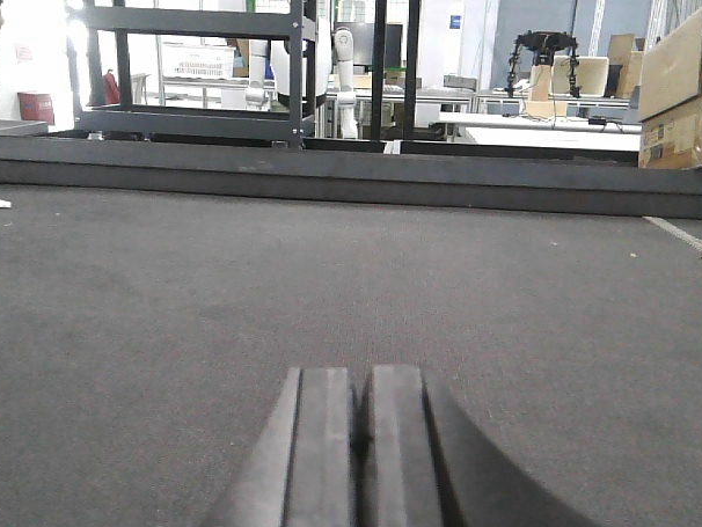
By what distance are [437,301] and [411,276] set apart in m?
0.076

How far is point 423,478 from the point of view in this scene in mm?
93

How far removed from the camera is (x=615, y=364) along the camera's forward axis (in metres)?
0.475

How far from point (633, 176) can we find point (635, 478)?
2.291 ft

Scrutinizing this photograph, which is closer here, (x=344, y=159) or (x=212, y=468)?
(x=212, y=468)

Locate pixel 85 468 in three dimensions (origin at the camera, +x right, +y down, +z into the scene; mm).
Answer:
(-154, 119, 338)

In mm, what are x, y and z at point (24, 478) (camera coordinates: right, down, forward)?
(-184, 122, 329)

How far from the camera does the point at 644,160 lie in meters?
1.119

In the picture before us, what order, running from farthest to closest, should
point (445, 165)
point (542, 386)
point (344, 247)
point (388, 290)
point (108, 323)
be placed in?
point (445, 165), point (344, 247), point (388, 290), point (108, 323), point (542, 386)

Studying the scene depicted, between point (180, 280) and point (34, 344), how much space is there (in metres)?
0.168

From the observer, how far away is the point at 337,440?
0.090m

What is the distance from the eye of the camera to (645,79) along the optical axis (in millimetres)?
1129

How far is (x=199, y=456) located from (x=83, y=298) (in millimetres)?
290

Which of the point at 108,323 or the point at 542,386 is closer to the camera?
the point at 542,386

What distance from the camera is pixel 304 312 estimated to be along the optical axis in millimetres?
554

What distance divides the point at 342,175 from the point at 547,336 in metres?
0.527

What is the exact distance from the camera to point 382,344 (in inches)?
19.48

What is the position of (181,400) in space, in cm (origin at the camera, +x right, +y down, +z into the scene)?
(-11.9, 9.6, 40.8)

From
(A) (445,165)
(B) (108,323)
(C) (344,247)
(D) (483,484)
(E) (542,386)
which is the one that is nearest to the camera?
(D) (483,484)

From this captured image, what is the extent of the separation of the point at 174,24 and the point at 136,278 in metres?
1.222

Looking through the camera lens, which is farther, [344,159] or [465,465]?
[344,159]

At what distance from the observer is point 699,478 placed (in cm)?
34.6

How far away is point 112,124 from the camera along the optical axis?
1.700 metres
